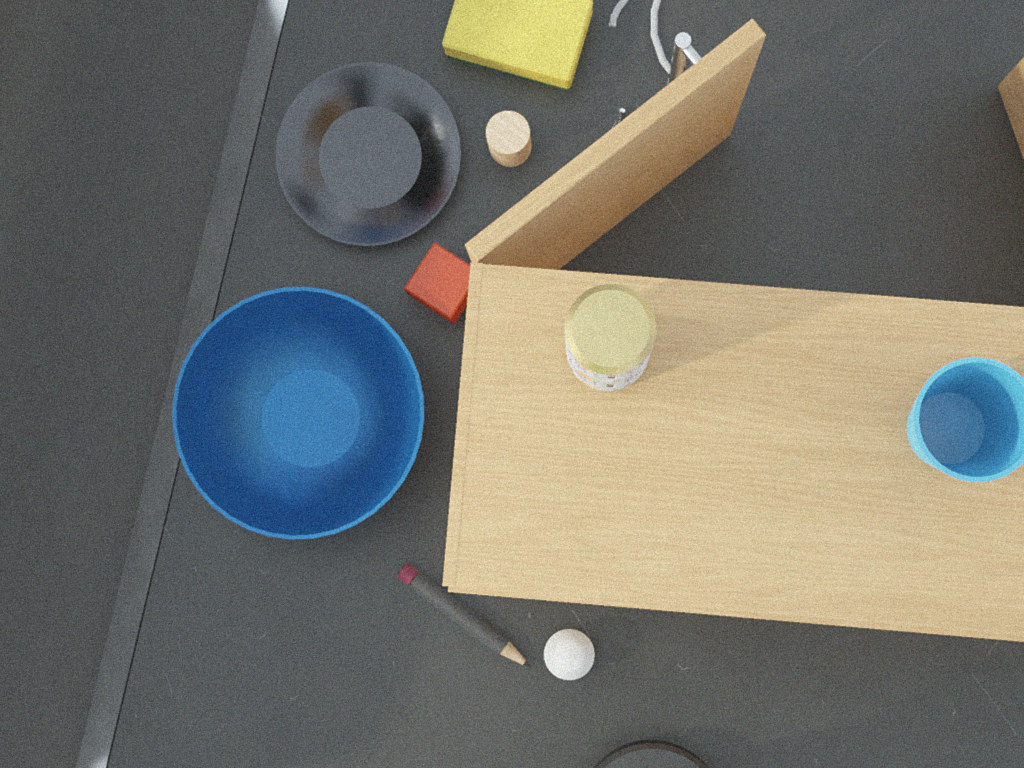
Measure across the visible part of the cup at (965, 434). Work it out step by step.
Physical size ≈ 7.3 cm
Edge pixels: (965, 358), (965, 480)
Apparent size = 480 - 358 = 122 px
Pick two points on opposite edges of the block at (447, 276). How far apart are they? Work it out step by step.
Physical size ≈ 4.6 cm
Edge pixels: (428, 307), (459, 259)
Apparent size = √((459 - 428)² + (307 - 259)²) = 57 px
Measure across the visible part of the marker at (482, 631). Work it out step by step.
Physical size ≈ 12.9 cm
Edge pixels: (401, 569), (530, 667)
Apparent size = √((530 - 401)² + (667 - 569)²) = 162 px
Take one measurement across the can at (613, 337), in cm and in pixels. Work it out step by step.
Physical size ≈ 5.2 cm
Edge pixels: (565, 337), (655, 337)
Apparent size = 655 - 565 = 90 px
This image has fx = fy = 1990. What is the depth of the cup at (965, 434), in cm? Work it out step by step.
Depth = focal length · physical size / apparent size = 1990 · 7.3 / 122 = 119.1 cm
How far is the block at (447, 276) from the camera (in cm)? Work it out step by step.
Depth = focal length · physical size / apparent size = 1990 · 4.6 / 57 = 160.6 cm
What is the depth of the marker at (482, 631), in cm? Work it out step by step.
Depth = focal length · physical size / apparent size = 1990 · 12.9 / 162 = 158.5 cm
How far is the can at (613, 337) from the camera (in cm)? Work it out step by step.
Depth = focal length · physical size / apparent size = 1990 · 5.2 / 90 = 115.0 cm
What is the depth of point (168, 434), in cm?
242.9
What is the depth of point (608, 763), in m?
1.54
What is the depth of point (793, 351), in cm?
127.4
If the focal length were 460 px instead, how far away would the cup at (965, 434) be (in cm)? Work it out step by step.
Depth = focal length · physical size / apparent size = 460 · 7.3 / 122 = 27.5 cm
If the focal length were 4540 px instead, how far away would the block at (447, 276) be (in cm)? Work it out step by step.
Depth = focal length · physical size / apparent size = 4540 · 4.6 / 57 = 366.4 cm
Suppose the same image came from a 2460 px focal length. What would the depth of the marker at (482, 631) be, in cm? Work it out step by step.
Depth = focal length · physical size / apparent size = 2460 · 12.9 / 162 = 195.9 cm
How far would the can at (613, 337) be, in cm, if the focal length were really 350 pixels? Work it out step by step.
Depth = focal length · physical size / apparent size = 350 · 5.2 / 90 = 20.2 cm
